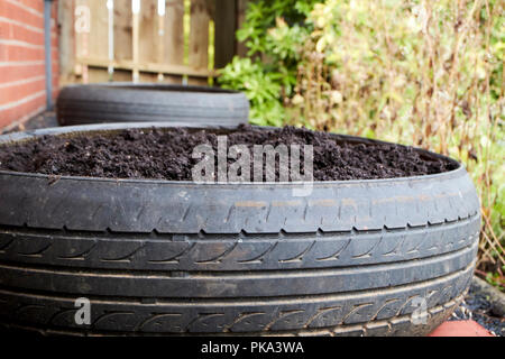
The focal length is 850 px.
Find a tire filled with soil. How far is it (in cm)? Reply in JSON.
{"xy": [150, 104], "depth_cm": 264.7}
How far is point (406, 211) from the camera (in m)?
1.50
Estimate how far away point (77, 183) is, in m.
1.44
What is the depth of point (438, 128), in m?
2.53
